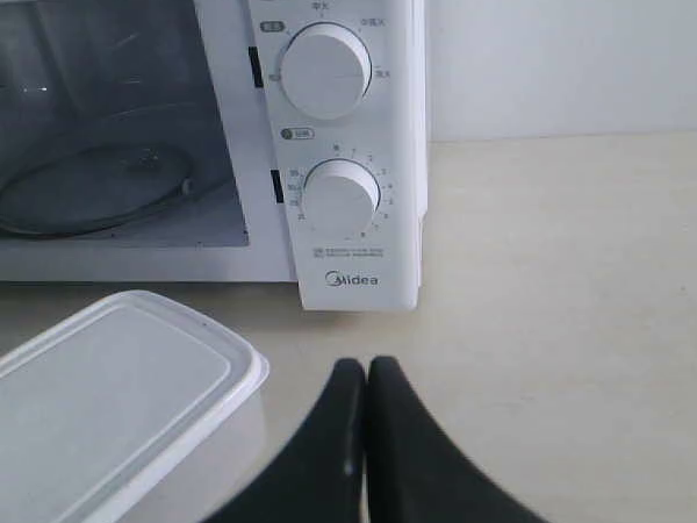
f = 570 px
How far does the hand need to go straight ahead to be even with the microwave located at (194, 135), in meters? approx. 0.420 m
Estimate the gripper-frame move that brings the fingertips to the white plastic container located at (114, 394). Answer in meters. left 0.125 m; down 0.099 m; forward 0.144 m
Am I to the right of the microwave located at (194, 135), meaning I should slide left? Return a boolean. true
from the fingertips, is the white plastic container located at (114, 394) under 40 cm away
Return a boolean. true
